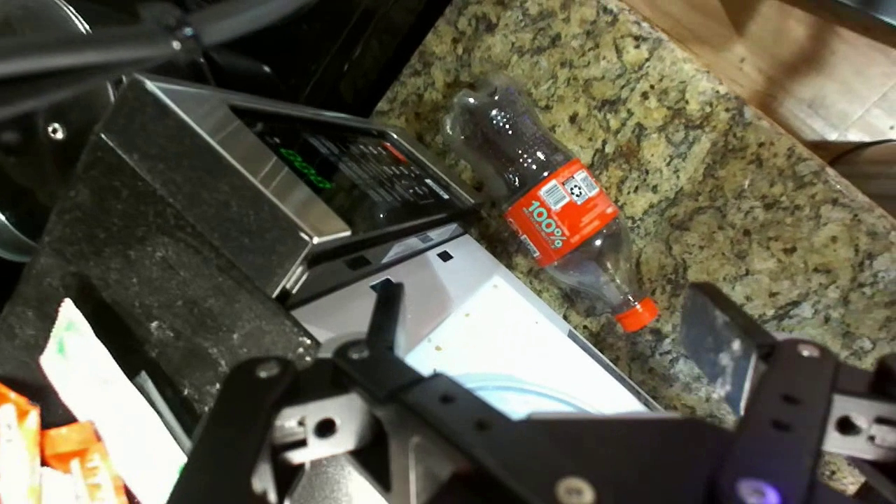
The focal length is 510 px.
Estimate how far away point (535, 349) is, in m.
0.40
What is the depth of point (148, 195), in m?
0.19
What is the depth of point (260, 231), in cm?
18.0
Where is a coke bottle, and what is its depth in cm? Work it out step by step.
Position in the image: (563, 211)
Edges: (464, 89), (647, 324)
Size in pixels = √((647 − 464)² + (324 − 89)²) = 298 px
Real size ≈ 22.0 cm
Depth = focal length × real size / size in pixels = 510 × 22.0 / 298 = 37.7 cm
